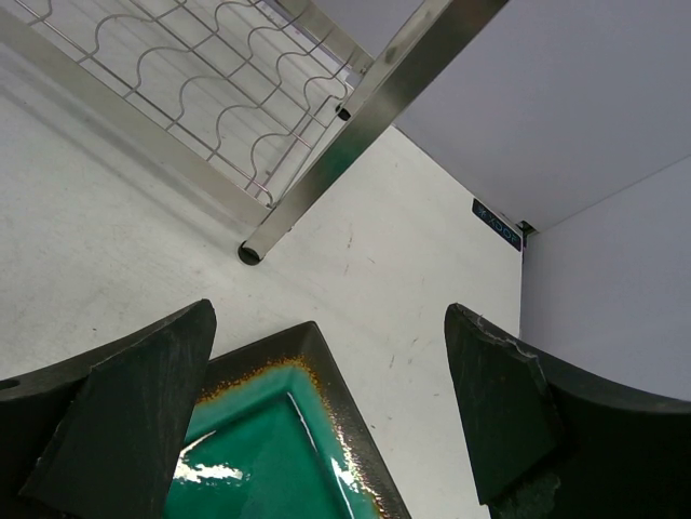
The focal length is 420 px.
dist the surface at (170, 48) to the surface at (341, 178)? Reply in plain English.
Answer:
My estimate is 8.7 inches.
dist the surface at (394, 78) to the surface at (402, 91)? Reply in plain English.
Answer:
My estimate is 0.3 inches.
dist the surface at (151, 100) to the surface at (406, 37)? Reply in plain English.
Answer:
My estimate is 10.4 inches.
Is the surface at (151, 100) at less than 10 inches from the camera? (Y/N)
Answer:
N.
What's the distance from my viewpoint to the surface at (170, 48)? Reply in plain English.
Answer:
Its depth is about 16.5 inches.
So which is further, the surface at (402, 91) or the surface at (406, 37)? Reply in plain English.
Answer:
The surface at (406, 37) is deeper.
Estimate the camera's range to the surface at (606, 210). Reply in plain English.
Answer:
Depth: 24.4 inches.
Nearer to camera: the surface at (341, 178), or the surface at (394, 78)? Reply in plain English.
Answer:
The surface at (394, 78) is the nearer one.
